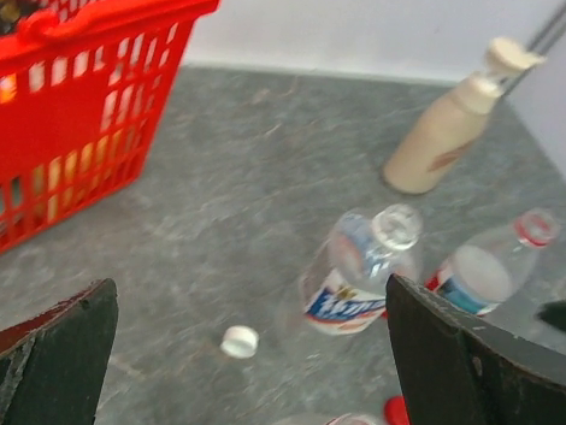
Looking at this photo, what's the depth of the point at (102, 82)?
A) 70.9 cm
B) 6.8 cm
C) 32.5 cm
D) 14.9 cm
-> C) 32.5 cm
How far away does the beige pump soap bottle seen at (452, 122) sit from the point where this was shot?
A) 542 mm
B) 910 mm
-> A) 542 mm
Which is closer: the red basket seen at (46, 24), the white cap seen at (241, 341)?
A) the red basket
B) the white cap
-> A) the red basket
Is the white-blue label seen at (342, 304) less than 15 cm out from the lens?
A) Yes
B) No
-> B) No
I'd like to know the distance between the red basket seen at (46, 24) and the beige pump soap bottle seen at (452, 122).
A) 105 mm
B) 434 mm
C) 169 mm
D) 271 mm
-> B) 434 mm
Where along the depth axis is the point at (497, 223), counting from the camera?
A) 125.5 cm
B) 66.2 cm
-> B) 66.2 cm
